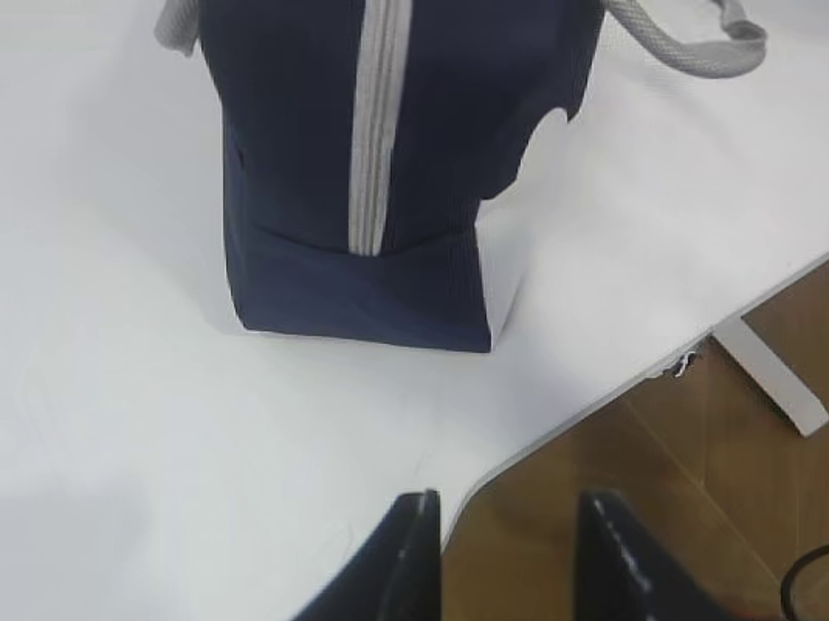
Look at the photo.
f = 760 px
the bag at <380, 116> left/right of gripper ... left
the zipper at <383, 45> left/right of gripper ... left
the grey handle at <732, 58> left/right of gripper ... right
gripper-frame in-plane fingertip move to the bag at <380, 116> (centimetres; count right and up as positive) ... (-4, 5)
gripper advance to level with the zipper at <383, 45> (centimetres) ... 17
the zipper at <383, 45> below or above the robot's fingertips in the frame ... above
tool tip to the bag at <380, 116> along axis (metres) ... 0.17
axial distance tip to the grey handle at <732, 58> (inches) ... 10
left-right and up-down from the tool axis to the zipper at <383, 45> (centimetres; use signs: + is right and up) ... (-4, 7)
